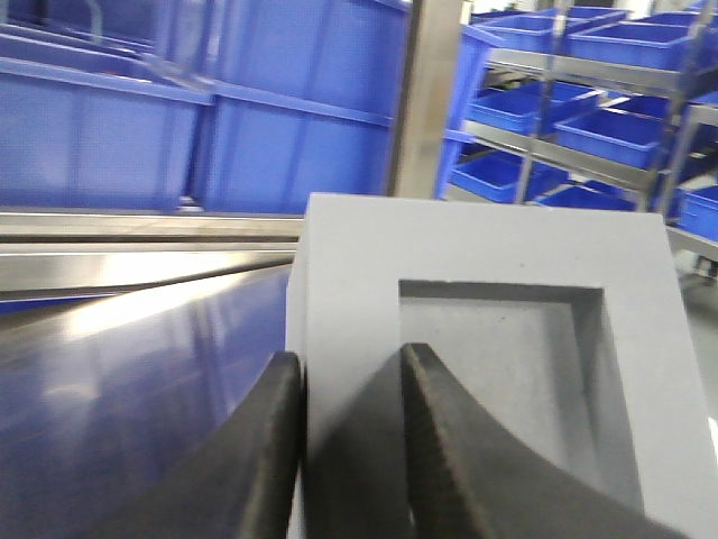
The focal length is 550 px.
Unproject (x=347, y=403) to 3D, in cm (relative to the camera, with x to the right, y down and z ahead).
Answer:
(0.0, 3.1, 11.0)

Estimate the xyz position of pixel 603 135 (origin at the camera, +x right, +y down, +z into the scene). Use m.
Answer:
(1.111, -0.483, 2.423)

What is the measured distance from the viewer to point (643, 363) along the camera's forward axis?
0.412ft

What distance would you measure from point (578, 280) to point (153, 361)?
46.2 cm

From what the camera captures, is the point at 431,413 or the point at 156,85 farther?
the point at 156,85

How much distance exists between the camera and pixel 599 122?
100.57 inches

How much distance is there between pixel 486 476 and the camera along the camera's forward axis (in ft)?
0.232

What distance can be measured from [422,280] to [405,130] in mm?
671

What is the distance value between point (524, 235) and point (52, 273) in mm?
569

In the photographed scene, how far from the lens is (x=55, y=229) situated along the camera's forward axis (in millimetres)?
600

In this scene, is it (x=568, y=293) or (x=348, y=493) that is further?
(x=568, y=293)

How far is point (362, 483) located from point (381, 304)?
0.115 ft

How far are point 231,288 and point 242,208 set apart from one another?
15.6 cm

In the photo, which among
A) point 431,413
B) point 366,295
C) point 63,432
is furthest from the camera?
point 63,432

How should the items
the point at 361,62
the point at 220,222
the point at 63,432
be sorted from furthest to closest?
the point at 361,62, the point at 220,222, the point at 63,432

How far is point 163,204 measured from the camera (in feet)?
2.308

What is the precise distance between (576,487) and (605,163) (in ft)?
8.449

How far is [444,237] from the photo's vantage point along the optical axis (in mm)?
124

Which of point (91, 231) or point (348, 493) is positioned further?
point (91, 231)

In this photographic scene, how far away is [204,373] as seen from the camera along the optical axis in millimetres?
508

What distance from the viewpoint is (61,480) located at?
0.380 metres

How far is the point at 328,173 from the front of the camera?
0.822 m

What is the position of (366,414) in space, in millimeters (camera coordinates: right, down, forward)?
(4, 34, 110)
